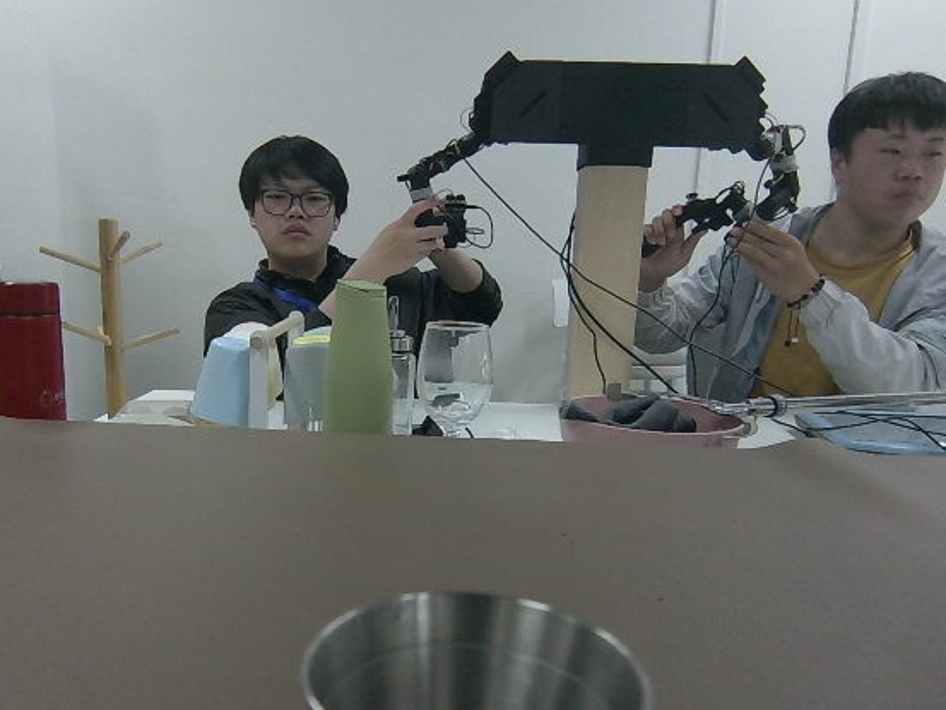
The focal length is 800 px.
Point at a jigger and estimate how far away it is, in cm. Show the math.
Location: (461, 705)
Opposite edges: (310, 706), (650, 706)
Size in the image = 650 - 310 = 340 px
Actual size ~ 10.2 cm
Distance = focal length * actual size / size in the image = 800 * 10.2 / 340 = 24.0 cm
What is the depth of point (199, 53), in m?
2.412
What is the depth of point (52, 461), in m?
0.600
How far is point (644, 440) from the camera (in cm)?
78.4
